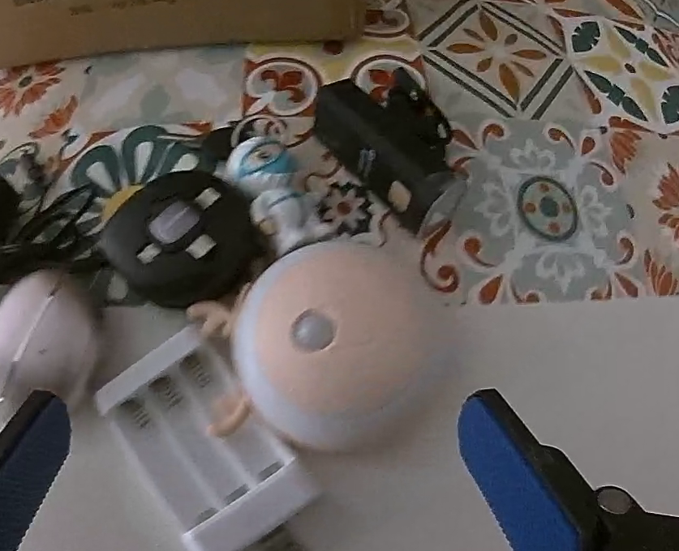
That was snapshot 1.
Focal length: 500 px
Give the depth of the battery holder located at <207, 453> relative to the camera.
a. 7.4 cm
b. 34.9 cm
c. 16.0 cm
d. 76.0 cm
c. 16.0 cm
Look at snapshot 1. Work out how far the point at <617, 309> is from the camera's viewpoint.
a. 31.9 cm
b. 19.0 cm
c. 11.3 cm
b. 19.0 cm
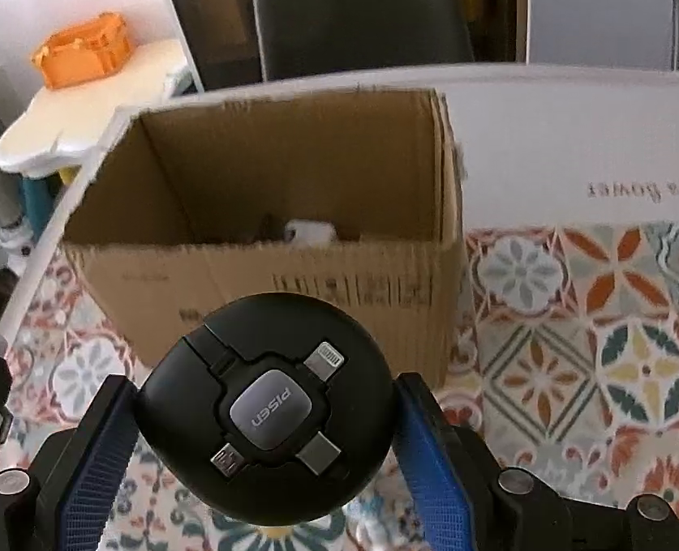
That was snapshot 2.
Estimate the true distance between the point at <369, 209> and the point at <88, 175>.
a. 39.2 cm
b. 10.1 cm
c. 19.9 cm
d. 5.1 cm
a. 39.2 cm
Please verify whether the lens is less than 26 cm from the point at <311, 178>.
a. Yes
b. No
b. No
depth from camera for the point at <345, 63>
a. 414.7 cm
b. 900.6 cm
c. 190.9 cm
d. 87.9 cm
d. 87.9 cm
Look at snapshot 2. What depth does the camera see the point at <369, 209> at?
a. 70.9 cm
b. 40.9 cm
b. 40.9 cm
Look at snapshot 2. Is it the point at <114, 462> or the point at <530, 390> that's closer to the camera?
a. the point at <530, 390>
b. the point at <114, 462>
b. the point at <114, 462>
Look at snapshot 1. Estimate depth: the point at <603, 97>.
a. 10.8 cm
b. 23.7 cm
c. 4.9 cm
b. 23.7 cm
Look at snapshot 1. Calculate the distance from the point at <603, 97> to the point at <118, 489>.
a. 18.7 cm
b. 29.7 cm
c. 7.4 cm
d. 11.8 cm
b. 29.7 cm
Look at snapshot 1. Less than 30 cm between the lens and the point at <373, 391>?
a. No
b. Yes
b. Yes
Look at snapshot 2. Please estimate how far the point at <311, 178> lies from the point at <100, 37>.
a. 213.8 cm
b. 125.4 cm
b. 125.4 cm
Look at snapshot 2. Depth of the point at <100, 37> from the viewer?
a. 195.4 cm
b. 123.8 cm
b. 123.8 cm
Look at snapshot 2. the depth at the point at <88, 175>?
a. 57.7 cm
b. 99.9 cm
a. 57.7 cm
